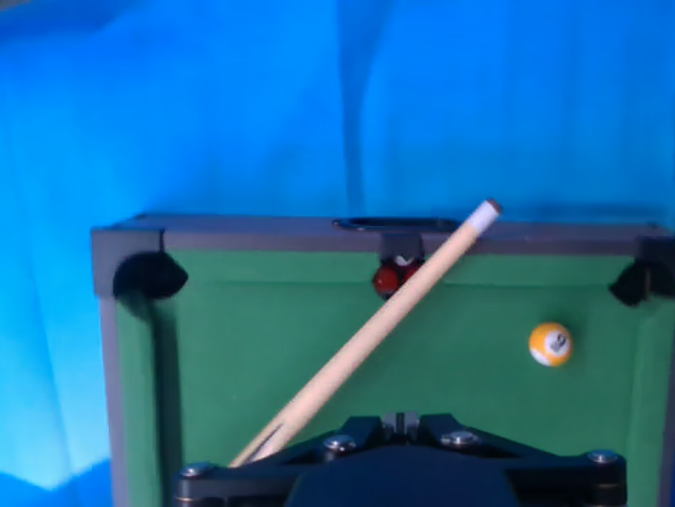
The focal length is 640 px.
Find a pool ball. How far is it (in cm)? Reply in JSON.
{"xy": [551, 338], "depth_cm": 37.2}
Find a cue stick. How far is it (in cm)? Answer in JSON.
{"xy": [366, 338], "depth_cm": 34.6}
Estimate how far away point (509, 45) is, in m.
0.398
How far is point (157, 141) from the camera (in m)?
0.390
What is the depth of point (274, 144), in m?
0.397
